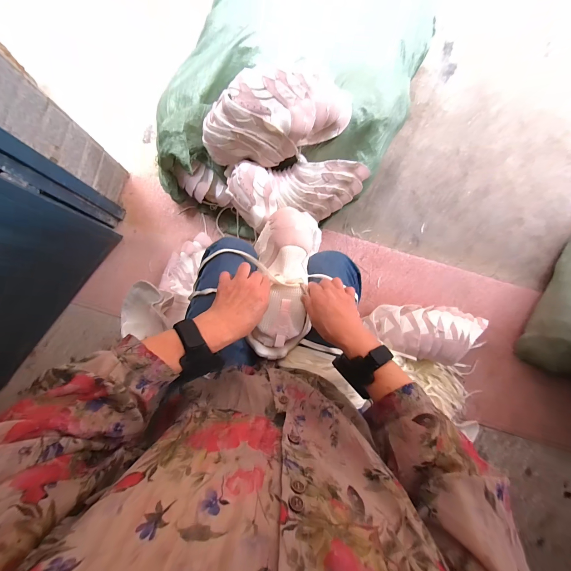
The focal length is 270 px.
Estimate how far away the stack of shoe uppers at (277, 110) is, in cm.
67.9
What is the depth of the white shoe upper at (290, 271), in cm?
46.8
